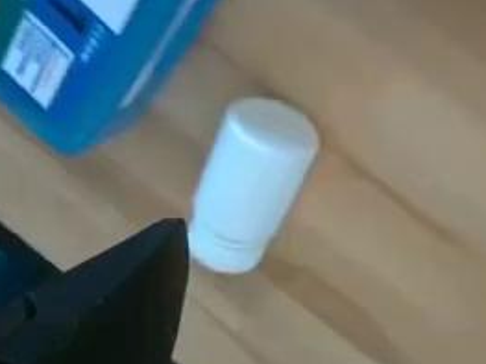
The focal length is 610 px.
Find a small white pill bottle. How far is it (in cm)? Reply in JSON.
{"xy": [250, 180], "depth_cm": 23.3}
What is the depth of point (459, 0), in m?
0.219
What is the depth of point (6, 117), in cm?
31.8
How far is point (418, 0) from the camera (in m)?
0.224
